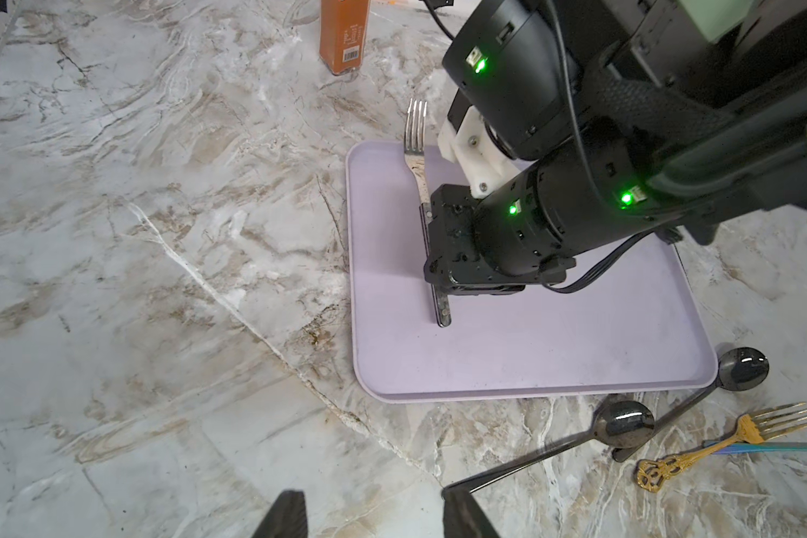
Q1. If one sentence says the likeliest spoon at <625, 423> is not left of centre and another says the likeliest spoon at <625, 423> is not right of centre, which sentence is wrong, the second or the first?
A1. The second

Q2. Reading this photo left to right like a line of text, which comes first, the silver fork at <419, 144> or the likeliest spoon at <625, 423>?
A2. The silver fork

Q3. With image rows numbered from the top starting at zero, is the row number of the likeliest spoon at <625, 423> smaller than that of the silver fork at <419, 144>?
A3. No

